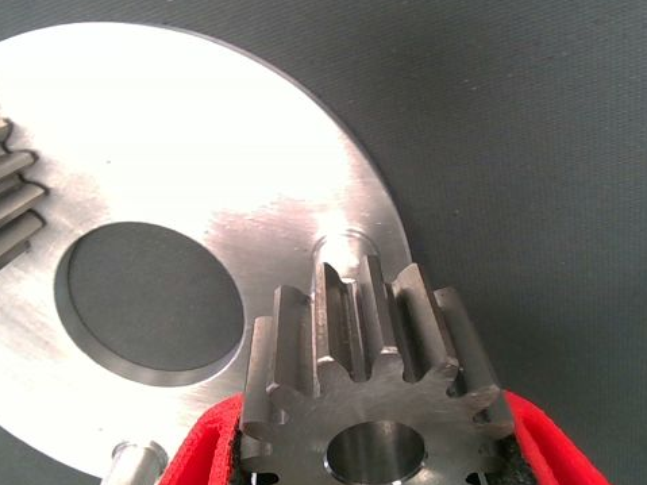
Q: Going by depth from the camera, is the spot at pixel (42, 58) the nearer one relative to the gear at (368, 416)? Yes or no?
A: No
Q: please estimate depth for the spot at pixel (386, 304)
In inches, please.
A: That's 3.2 in.
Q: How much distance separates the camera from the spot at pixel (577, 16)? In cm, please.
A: Close to 11.1 cm.
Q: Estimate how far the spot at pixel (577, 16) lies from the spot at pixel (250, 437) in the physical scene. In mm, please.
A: Roughly 105 mm in a straight line.
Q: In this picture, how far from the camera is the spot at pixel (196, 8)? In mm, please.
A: Approximately 113 mm.
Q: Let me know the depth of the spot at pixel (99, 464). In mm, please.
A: 161 mm or so.
